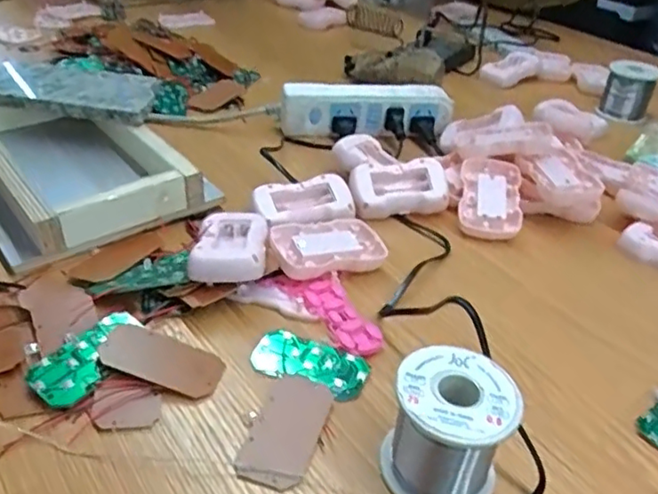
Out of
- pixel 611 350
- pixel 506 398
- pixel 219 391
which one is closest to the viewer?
pixel 506 398

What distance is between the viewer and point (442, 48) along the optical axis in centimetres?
97.2

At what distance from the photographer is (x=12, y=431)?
0.34 meters

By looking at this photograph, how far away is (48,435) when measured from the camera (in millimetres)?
339

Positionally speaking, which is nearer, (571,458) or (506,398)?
(506,398)

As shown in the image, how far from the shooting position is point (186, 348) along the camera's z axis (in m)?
0.40

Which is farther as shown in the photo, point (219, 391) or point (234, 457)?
point (219, 391)

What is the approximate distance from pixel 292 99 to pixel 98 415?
0.41 meters

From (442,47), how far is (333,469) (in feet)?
2.60

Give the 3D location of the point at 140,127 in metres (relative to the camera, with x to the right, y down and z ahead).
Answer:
(-0.179, -0.113, 0.580)

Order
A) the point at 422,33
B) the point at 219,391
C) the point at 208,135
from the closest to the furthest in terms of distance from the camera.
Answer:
the point at 219,391 → the point at 208,135 → the point at 422,33

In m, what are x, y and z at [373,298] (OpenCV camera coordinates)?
(0.033, 0.038, 0.455)

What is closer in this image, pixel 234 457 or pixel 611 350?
pixel 234 457

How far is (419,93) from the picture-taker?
2.239 feet

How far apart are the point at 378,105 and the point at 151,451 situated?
46.3 cm

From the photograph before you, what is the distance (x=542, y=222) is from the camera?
0.56m

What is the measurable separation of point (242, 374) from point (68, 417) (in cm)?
10.1

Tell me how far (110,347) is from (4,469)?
0.09 metres

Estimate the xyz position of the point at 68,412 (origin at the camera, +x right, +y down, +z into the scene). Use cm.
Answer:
(-14.9, 9.5, 35.0)

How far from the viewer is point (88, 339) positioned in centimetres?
38.2

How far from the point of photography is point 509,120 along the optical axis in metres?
0.63

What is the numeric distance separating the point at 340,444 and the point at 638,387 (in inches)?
7.93

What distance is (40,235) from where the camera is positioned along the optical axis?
45.1 cm
